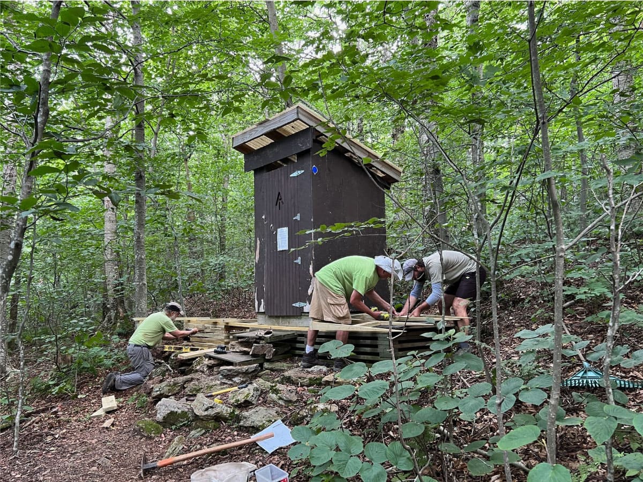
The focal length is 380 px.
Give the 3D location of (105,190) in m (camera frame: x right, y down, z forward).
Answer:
(-1.19, -0.28, 2.12)

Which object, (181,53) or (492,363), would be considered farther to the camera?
(181,53)

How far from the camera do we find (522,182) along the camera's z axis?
301 centimetres

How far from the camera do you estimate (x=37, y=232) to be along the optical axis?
7520mm

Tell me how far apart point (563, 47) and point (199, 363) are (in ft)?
19.3

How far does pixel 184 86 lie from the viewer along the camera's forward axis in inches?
115

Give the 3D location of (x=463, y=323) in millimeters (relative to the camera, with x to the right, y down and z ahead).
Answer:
(1775, 1030, 4812)

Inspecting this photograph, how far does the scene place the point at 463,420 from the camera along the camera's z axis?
2.92 meters

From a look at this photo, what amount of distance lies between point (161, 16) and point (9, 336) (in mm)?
4487

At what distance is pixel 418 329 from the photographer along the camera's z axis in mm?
5004

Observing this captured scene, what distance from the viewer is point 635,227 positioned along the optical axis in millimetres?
4949

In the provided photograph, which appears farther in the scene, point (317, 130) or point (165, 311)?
point (165, 311)

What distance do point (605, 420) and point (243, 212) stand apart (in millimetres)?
12852

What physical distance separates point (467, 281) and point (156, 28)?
19.1ft

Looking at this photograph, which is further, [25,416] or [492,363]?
[25,416]

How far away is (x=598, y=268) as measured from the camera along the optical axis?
4312 millimetres

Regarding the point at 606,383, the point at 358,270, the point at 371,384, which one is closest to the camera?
the point at 606,383

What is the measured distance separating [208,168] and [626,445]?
45.8 ft

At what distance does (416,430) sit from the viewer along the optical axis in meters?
2.09

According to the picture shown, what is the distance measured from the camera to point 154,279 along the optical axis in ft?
36.4

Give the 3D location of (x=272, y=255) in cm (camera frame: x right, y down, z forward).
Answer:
(-83, 24, 654)

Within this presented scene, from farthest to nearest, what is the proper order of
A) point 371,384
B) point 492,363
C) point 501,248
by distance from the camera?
point 501,248
point 492,363
point 371,384

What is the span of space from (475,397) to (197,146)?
1223 cm
